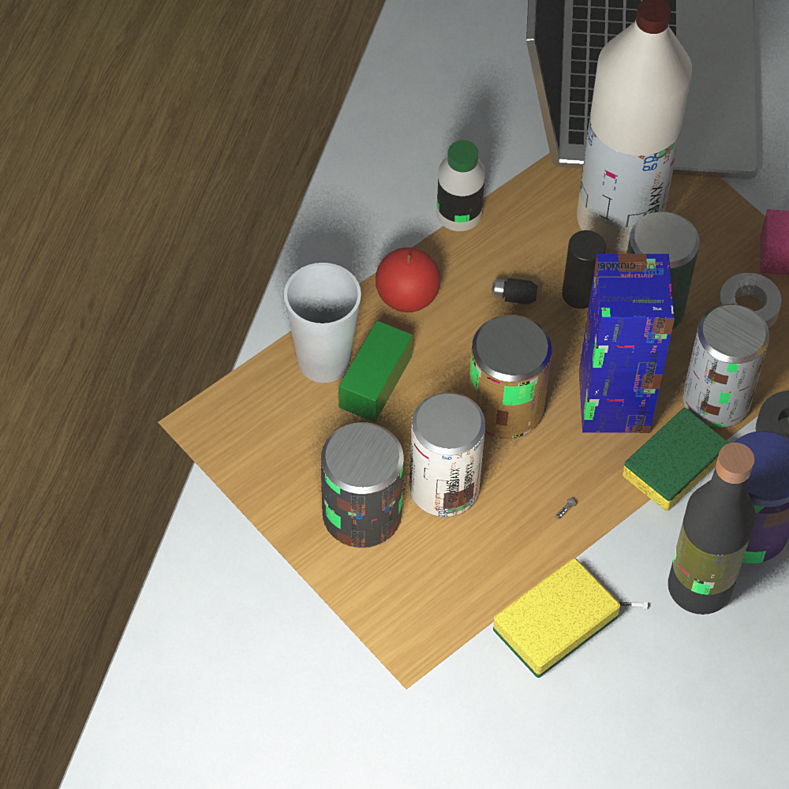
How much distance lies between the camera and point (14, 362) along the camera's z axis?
10.566ft

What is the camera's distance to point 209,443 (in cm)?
214.8

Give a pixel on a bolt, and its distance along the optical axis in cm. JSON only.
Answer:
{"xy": [566, 507], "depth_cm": 210.9}

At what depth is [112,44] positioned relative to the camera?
11.605ft

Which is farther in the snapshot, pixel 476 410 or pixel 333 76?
pixel 333 76

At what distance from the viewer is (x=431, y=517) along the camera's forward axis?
2108 mm

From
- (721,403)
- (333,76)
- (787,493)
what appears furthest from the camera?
(333,76)

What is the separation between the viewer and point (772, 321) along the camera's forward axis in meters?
2.219

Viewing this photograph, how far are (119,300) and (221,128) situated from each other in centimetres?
34.7

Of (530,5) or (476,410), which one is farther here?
(530,5)

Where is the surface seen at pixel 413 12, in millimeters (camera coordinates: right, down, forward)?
(20, -413, 2439)

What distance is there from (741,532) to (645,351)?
19.9cm

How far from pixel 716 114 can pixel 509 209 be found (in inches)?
9.78

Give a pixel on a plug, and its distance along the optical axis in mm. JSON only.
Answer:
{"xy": [515, 290], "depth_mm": 2220}

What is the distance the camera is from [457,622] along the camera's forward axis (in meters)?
2.051

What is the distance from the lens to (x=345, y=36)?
355.3cm

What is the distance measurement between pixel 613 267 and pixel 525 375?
0.130 meters

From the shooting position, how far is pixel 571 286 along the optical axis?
220.9cm

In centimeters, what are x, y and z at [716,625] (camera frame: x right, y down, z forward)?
(29.3, 21.0, 205.4)
